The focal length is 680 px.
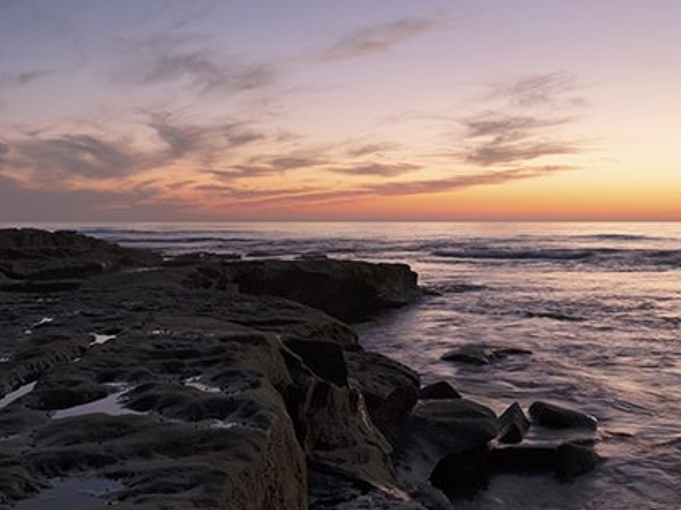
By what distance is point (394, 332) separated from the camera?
16930mm

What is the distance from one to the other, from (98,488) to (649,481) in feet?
18.0

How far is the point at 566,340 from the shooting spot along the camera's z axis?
1457 cm

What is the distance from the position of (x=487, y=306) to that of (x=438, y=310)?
1608mm

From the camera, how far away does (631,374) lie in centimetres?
1114

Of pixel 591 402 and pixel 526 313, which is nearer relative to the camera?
pixel 591 402

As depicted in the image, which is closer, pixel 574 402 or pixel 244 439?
pixel 244 439

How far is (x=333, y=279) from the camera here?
2030 cm

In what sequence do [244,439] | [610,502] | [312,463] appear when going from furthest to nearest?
[610,502] > [312,463] > [244,439]

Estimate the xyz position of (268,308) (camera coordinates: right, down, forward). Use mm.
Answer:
(-1025, 796, 10428)

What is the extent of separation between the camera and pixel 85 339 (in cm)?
692

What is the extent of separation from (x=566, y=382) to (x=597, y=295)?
44.6 ft

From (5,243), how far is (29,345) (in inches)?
847

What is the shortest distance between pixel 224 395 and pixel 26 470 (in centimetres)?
131

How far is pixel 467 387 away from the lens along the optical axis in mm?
10799

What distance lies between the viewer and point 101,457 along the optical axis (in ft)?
11.2

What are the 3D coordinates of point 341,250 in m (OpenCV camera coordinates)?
(0.25, -0.34, 50.63)

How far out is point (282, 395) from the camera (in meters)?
5.10

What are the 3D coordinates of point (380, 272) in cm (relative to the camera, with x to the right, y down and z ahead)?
(134, 58, 2178)

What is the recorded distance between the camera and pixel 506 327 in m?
16.8

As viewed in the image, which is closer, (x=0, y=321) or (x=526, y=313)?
(x=0, y=321)

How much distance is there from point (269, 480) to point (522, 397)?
7.46 meters

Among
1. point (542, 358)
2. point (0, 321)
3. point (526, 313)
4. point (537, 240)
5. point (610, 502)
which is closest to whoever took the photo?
point (610, 502)
